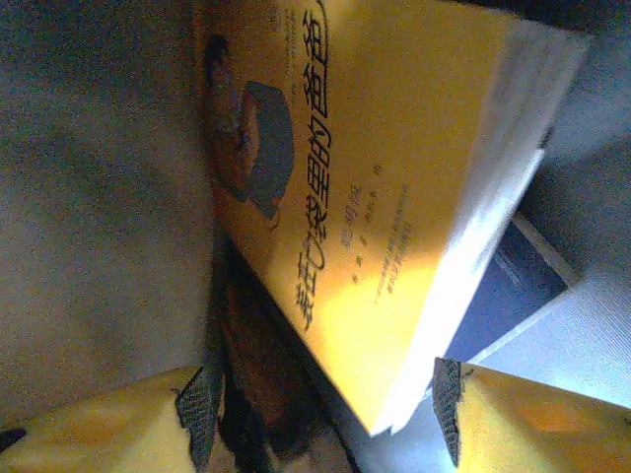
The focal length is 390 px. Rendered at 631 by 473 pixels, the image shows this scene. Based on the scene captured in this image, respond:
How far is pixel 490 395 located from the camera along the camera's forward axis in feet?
0.236

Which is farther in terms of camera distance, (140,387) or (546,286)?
(546,286)

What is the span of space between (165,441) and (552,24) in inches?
4.90

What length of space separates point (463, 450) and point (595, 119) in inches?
3.17

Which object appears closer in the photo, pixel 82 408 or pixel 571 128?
pixel 82 408

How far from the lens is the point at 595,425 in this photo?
0.204 ft

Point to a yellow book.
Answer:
[375,148]

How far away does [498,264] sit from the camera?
0.118 m

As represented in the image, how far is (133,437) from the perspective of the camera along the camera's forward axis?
0.061 m

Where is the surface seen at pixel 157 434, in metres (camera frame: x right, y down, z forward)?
(-0.028, 0.034, 0.066)

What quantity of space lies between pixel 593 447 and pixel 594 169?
2.51 inches

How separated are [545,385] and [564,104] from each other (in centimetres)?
6.7

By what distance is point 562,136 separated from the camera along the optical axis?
9.6 centimetres

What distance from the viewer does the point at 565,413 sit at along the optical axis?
0.224 ft

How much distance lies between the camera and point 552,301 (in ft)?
0.353

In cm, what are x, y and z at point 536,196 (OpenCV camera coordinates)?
(6.0, -1.1, 10.5)

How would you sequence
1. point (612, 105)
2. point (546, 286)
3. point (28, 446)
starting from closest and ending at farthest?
1. point (28, 446)
2. point (612, 105)
3. point (546, 286)

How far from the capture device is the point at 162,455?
67 millimetres
